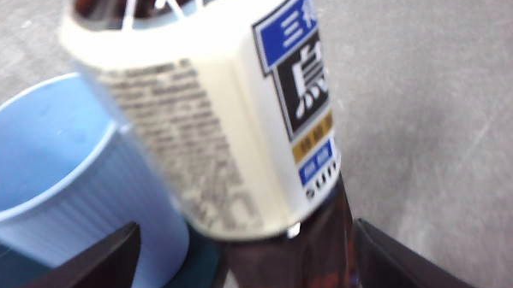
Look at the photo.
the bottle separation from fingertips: 7.2 centimetres
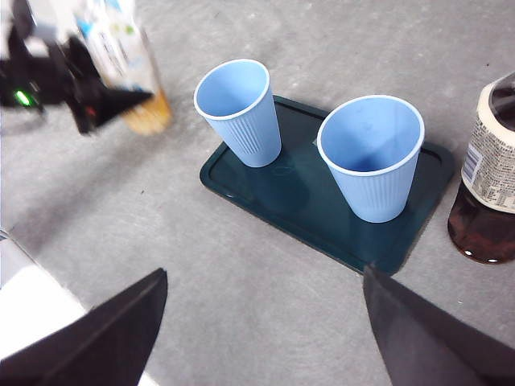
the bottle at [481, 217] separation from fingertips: 20.9 centimetres
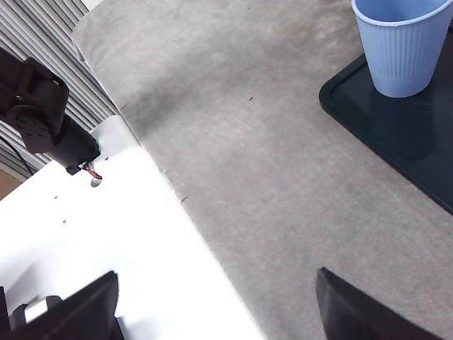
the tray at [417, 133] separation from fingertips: 31.7 centimetres
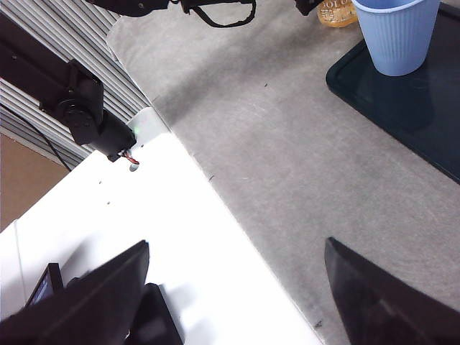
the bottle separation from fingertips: 40.4 centimetres
